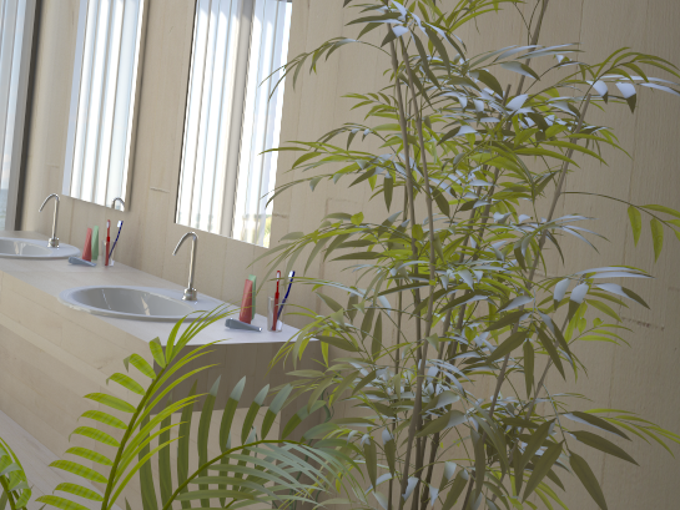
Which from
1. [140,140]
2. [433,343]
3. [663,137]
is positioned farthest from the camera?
[140,140]

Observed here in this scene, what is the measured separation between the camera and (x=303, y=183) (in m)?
3.26

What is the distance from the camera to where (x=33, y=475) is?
4152 mm

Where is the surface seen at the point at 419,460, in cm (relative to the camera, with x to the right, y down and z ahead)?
(14, 35, 194)

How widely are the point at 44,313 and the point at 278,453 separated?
1.87 meters

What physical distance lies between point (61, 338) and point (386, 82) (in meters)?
1.26

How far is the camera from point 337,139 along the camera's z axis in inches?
123

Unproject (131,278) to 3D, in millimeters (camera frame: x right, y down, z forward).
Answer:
(-735, 81, 3929)

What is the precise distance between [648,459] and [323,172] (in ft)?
4.30

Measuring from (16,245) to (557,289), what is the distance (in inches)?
134

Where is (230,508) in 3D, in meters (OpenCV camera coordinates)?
(-0.17, 0.38, 1.72)

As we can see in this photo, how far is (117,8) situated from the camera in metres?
4.34

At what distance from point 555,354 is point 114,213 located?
3008 mm

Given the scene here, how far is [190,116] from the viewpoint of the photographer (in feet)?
12.7

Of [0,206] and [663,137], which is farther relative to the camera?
[0,206]

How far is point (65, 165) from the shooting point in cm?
474

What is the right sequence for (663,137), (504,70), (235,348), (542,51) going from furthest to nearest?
(235,348) → (504,70) → (663,137) → (542,51)

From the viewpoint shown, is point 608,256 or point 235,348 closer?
point 608,256

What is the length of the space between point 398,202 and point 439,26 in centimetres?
130

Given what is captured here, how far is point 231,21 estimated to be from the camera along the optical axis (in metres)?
3.64

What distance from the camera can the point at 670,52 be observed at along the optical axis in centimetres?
218

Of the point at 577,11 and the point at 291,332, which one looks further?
the point at 291,332

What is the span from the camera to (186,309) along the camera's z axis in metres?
3.44
